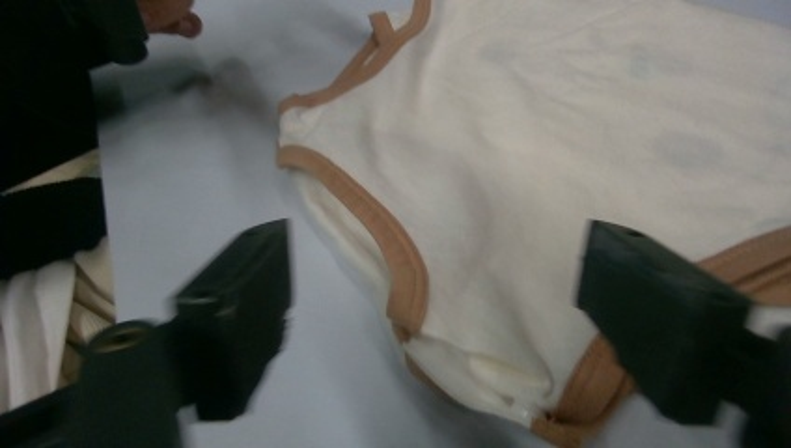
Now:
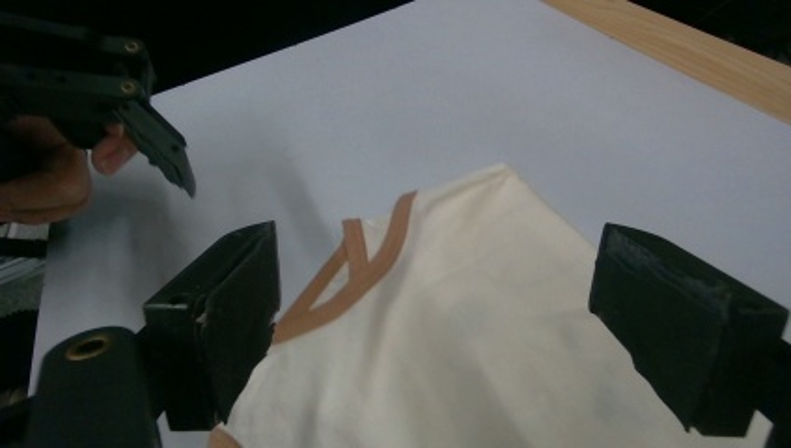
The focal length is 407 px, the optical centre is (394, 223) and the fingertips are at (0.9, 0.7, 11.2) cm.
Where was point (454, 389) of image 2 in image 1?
[495, 90]
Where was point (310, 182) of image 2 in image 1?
[333, 3]
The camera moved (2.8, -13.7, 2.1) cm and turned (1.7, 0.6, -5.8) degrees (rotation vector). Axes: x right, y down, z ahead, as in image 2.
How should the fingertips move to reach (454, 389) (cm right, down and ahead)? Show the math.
Same point in image 1: (495, 90)
Lens distortion: small
Without the rotation = (495, 90) rotated by (-1.7, -0.6, 5.8) degrees = (502, 114)
Shift in y = 114 - 389 = -275 px
Pixels from centre = 114 - 223 = -109 px
Depth = (focal length × move down - pixels from centre × move ahead) / shift = (407 × (-13.7) - (-109) × 2.1) / (-275) = (-5575.9 - (-228.9)) / (-275) = -5347 / (-275) = 19.4 cm
Right of the camera = (x - centre x) × depth / focal length = (454 - 394) × 19.4 / 407 = 2.9 cm
Down from the camera = (y - centre y) × depth / focal length = (389 - 223) × 19.4 / 407 = 7.9 cm
From the fingertips = (right, down, depth) - fingertips = (2.9, 7.9, 19.4) - (0.9, 0.7, 11.2) = (2.0, 7.2, 8.2) cm
Between the fingers? no
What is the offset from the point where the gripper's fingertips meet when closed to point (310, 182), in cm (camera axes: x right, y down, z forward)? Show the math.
Same point in image 1: (333, 3)
Lens distortion: small
Without the rotation = (333, 3) rotated by (-1.7, -0.6, 5.8) degrees = (351, 13)
Shift in y = 13 - 182 = -169 px
Pixels from centre = 13 - 223 = -210 px
Depth = (focal length × move down - pixels from centre × move ahead) / shift = (407 × (-13.7) - (-210) × 2.1) / (-169) = (-5575.9 - (-441)) / (-169) = -5134.9 / (-169) = 30.4 cm
Right of the camera = (x - centre x) × depth / focal length = (310 - 394) × 30.4 / 407 = -6.3 cm
Down from the camera = (y - centre y) × depth / focal length = (182 - 223) × 30.4 / 407 = -3.1 cm
From the fingertips = (right, down, depth) - fingertips = (-6.3, -3.1, 30.4) - (0.9, 0.7, 11.2) = (-7.2, -3.8, 19.2) cm
Between the fingers? no
